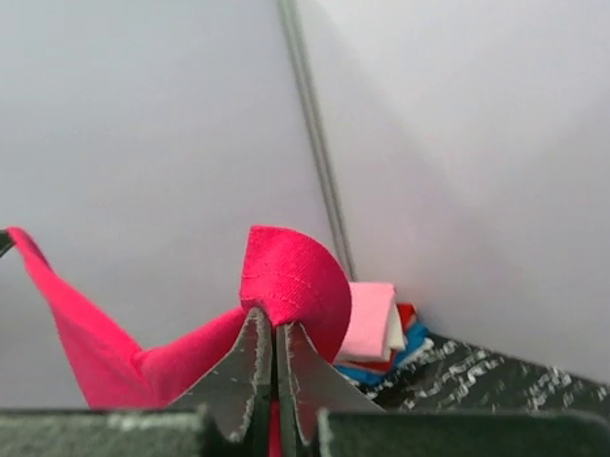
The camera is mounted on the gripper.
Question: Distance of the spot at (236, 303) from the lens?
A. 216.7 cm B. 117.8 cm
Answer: B. 117.8 cm

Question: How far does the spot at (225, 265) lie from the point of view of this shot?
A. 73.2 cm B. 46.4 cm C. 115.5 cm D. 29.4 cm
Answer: C. 115.5 cm

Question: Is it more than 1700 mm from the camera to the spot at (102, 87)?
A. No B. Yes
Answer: A. No

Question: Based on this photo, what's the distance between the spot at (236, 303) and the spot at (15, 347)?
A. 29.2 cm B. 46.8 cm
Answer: B. 46.8 cm

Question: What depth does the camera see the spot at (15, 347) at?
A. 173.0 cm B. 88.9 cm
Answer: B. 88.9 cm

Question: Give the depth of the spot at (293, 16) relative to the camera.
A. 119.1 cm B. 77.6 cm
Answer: A. 119.1 cm

